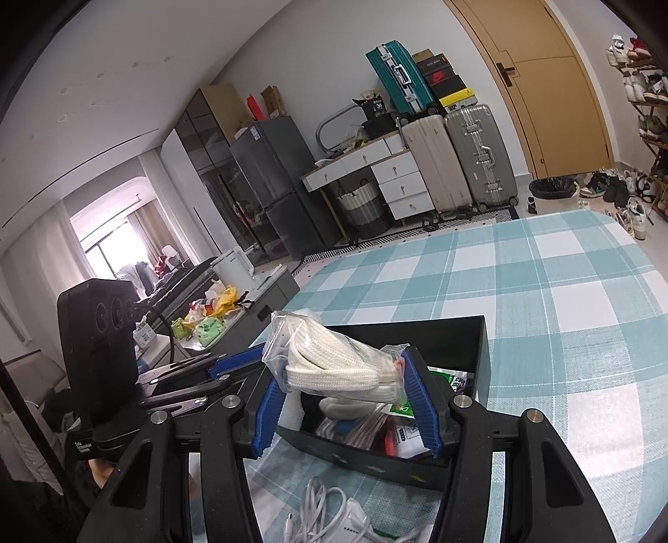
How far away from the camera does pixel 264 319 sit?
1.047m

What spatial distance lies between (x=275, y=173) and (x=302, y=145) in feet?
1.418

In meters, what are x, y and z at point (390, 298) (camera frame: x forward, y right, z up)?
(0.397, 0.069, -0.014)

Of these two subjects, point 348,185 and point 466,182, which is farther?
point 348,185

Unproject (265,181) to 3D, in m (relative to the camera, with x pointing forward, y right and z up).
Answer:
(2.223, -0.778, 1.029)

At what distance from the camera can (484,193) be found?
58.23 inches

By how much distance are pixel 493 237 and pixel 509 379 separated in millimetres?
298

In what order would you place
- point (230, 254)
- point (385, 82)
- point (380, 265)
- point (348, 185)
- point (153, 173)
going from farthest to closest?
point (153, 173)
point (348, 185)
point (385, 82)
point (230, 254)
point (380, 265)

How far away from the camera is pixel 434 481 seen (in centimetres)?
12.3

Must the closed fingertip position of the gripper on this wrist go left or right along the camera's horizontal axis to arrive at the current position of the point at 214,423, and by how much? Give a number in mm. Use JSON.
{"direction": "left", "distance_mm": 42}

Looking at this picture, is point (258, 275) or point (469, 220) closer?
point (258, 275)

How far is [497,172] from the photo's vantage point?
4.399 ft

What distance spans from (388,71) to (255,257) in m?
2.637

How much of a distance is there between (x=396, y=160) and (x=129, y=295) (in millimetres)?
1839

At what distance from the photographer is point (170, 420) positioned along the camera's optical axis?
0.203ft

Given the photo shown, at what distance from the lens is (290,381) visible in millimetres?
109

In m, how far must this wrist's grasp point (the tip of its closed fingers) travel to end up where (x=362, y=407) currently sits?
0.076

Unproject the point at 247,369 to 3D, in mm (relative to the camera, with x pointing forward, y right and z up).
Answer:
(160, -67, -54)

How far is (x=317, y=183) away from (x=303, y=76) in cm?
115.5

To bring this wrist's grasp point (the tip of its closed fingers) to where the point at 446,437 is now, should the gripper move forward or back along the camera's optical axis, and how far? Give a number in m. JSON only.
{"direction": "back", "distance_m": 0.066}

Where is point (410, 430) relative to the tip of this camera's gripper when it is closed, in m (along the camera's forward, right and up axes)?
(0.042, 0.048, -0.071)

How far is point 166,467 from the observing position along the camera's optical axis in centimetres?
4.4

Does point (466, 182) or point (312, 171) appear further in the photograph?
point (312, 171)

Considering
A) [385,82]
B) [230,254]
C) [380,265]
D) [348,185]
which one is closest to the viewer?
[380,265]

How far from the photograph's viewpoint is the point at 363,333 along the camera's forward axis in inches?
9.57

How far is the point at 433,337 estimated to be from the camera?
8.10 inches

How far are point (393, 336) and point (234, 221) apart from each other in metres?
3.111
